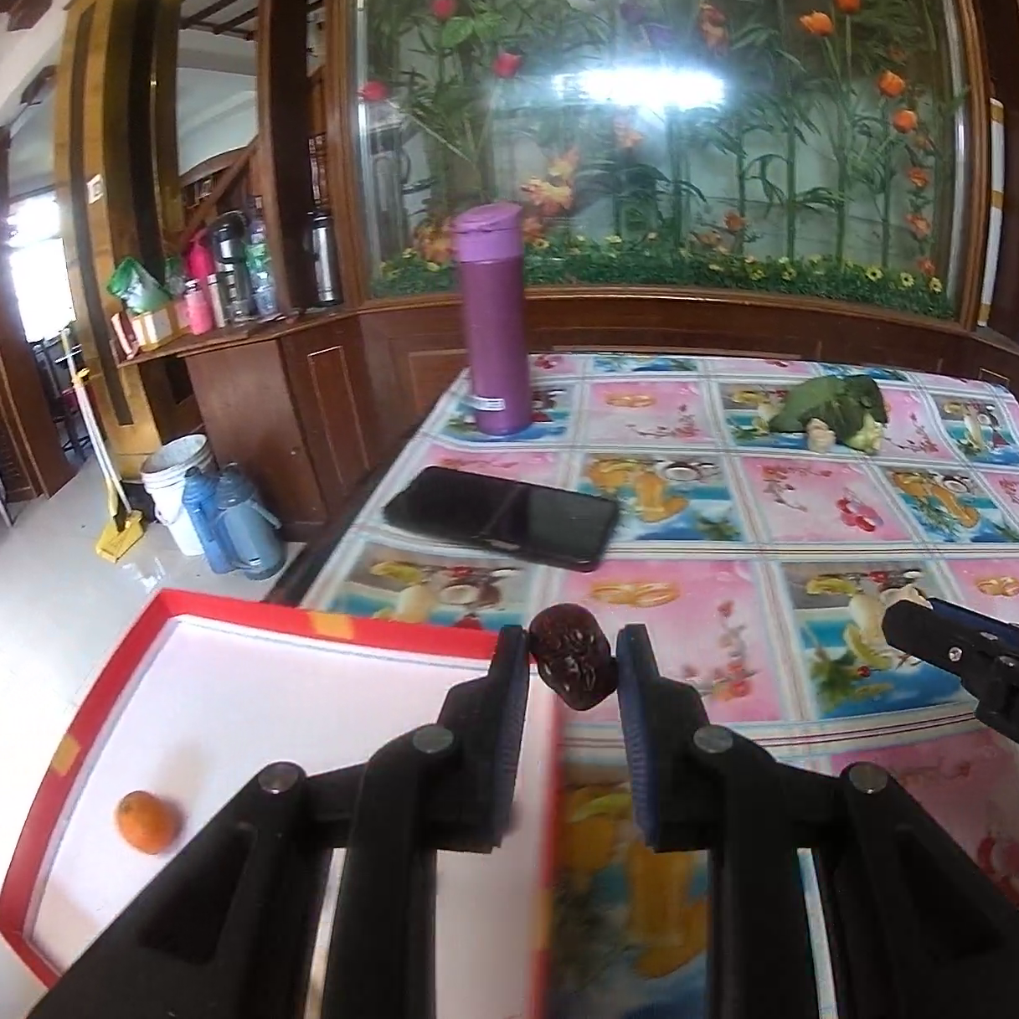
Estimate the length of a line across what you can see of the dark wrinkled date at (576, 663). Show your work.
True size ≈ 2.8 cm
Endpoints: (548, 607), (597, 705)
Size in pixels = sqrt((597 - 548)^2 + (705 - 607)^2) = 110 px
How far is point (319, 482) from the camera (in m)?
1.480
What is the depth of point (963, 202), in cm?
96.5
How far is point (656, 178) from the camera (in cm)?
113.2
